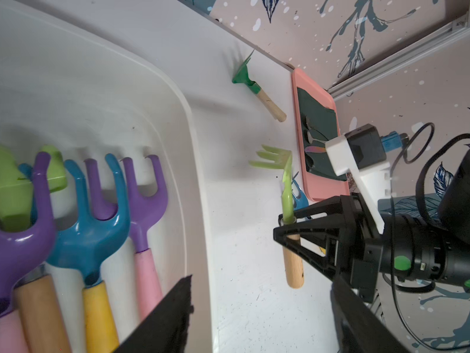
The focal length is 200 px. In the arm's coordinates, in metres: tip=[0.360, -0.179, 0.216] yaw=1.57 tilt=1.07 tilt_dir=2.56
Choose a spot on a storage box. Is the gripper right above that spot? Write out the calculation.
Storage box: pixel (193, 158)
Where the gripper would land: (144, 266)
Offset right in the image: about 0.014 m
Offset up in the image: about 0.105 m
Image right, in the arm's axes = (cos(yaw), sin(yaw)) = (cos(1.57), sin(1.57)) = (0.001, 1.000)
Image up, in the arm's axes = (-sin(yaw), cos(yaw)) = (-1.000, 0.001)
Move = offset right * image right + offset up * image up = 0.014 * (0.001, 1.000) + 0.105 * (-1.000, 0.001) = (-0.105, 0.014) m
Goal = tip + move = (0.360, -0.179) + (-0.105, 0.014) = (0.255, -0.165) m
Length of the move = sqrt((-0.105)^2 + 0.014^2) = 0.106 m
Lined up (within 0.02 m)? 0.106 >= 0.02, so no
